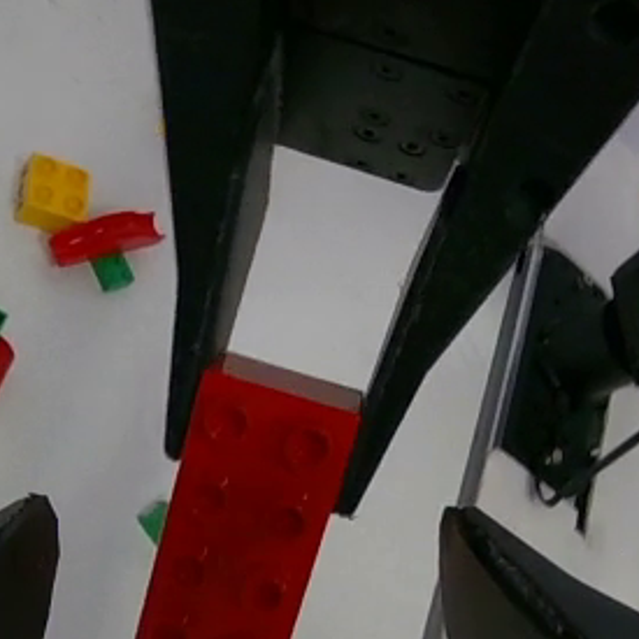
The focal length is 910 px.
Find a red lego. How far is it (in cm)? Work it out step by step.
Location: (270, 440)
Opposite edges: (173, 500), (318, 543)
Apparent span = sqrt((318 - 173)**2 + (543 - 500)**2) = 151 px
True span ~ 3.0 cm
Depth = focal length * true span / apparent span = 910 * 3.0 / 151 = 18.1 cm
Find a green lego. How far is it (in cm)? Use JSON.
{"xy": [110, 268], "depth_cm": 47.9}
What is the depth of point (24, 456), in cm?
42.9
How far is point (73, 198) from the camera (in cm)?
46.5
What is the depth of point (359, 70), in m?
0.173
